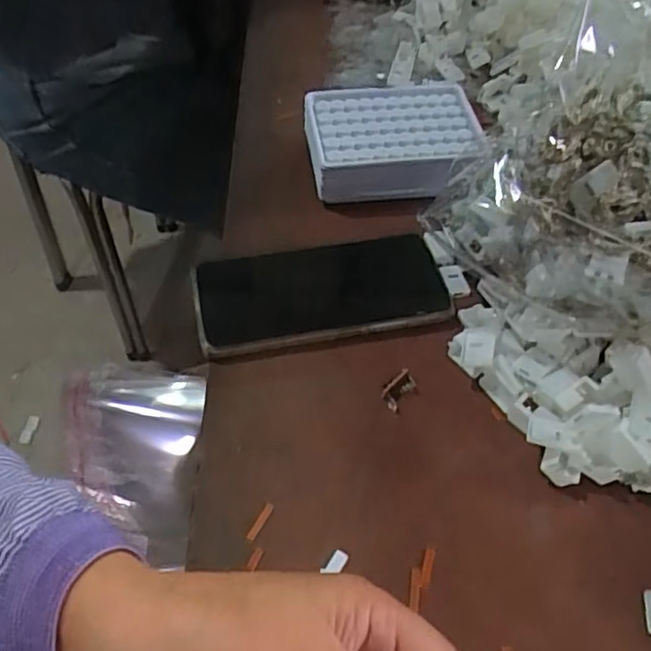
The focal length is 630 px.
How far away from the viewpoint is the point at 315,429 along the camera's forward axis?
0.37 metres

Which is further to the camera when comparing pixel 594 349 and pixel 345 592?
pixel 594 349

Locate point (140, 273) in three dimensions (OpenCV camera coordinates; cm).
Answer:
(-43.2, -12.0, 147.8)

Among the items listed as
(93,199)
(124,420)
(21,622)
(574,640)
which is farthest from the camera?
(93,199)

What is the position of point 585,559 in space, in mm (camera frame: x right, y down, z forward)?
(136, 122, 330)

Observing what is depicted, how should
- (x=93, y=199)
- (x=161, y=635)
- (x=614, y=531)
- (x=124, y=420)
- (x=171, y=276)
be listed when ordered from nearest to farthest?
1. (x=161, y=635)
2. (x=614, y=531)
3. (x=124, y=420)
4. (x=93, y=199)
5. (x=171, y=276)

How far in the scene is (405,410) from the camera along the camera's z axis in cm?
38.0

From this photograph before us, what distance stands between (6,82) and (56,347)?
72.7 centimetres

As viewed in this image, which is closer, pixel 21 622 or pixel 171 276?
pixel 21 622

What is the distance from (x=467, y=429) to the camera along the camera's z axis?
0.38 meters

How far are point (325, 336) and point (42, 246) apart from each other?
121.6 cm

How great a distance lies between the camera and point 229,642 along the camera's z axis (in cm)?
21.7

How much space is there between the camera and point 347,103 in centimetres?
51.5

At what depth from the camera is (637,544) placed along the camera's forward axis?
1.110ft

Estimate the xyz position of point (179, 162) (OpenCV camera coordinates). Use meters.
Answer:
(-0.178, -0.199, 0.774)

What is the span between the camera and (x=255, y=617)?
0.731ft

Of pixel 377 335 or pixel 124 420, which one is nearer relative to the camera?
pixel 377 335

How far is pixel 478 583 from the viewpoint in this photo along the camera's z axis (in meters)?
0.32

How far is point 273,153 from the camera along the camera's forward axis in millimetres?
515

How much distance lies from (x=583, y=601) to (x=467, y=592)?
58 millimetres

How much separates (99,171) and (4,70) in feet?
0.53

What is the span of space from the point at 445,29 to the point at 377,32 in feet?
0.23

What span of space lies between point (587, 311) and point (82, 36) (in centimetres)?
64.1
